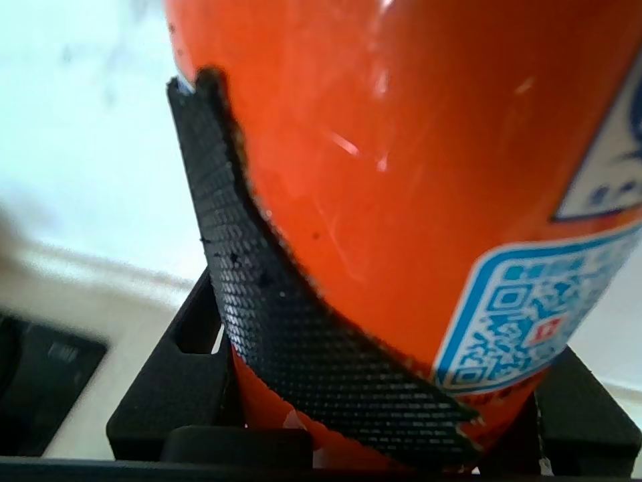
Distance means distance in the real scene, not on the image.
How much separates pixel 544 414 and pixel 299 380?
0.045 m

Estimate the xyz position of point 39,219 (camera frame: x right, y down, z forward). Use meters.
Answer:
(-0.249, -0.019, 0.375)

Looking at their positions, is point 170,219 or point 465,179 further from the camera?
point 170,219

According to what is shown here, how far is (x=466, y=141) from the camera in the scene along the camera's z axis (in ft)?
0.144

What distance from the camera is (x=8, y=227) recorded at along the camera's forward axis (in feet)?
1.294

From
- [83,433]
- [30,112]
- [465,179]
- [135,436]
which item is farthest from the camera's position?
[83,433]

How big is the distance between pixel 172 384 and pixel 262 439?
0.023 m

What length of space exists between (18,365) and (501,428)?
1.560 ft

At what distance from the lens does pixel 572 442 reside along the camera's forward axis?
0.242ft

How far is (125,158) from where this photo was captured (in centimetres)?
29.1

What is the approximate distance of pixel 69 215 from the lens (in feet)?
1.186

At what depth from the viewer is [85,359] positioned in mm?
420

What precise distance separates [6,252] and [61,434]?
19.4cm

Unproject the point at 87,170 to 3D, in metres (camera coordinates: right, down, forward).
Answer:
(-0.169, -0.051, 0.309)

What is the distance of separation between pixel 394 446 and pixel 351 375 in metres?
0.018

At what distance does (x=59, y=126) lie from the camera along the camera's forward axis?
0.277 metres

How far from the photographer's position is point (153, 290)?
442mm

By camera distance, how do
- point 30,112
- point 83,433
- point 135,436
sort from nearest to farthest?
point 135,436
point 30,112
point 83,433

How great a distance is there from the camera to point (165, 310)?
1.497 ft

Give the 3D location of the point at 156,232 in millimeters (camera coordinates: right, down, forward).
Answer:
(-137, -7, 357)

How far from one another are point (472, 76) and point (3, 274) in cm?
54.6

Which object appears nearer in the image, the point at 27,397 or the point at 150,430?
the point at 150,430
